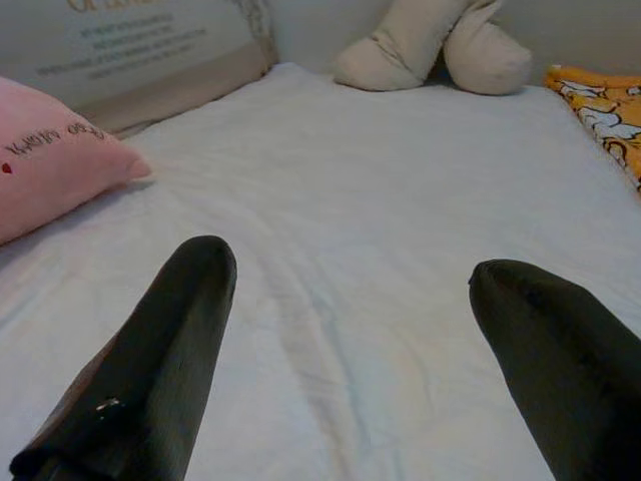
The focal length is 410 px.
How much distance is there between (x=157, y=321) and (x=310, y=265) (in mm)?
354

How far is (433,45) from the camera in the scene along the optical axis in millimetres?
973

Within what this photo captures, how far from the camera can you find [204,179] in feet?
1.916

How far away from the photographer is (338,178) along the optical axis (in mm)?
593

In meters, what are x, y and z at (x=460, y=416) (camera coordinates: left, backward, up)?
(-0.097, -0.281, -0.124)

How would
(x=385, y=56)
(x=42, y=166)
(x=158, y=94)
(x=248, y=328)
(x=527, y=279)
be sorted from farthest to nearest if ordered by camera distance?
(x=385, y=56) > (x=158, y=94) > (x=42, y=166) > (x=248, y=328) > (x=527, y=279)

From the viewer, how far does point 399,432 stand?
0.888 ft

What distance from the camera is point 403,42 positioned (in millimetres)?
974

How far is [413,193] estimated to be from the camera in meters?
0.557

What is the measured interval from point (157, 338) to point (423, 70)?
107.4cm

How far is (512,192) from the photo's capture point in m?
0.560

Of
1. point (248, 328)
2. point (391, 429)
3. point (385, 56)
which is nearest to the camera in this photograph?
point (391, 429)

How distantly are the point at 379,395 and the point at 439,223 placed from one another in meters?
0.258

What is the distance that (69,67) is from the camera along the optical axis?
653 mm

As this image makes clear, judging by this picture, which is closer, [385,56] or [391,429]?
[391,429]

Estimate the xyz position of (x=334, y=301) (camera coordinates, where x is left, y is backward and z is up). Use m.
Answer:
(-0.013, -0.375, -0.059)

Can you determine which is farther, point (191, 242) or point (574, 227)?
point (574, 227)

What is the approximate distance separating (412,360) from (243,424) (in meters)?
0.135

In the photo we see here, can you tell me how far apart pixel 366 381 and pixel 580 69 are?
1.114 metres

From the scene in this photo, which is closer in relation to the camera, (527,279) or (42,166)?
(527,279)

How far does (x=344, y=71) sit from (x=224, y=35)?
0.300 m

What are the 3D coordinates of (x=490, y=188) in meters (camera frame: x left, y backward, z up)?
(-0.238, -0.568, 0.067)

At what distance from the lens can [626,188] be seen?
56.7 cm
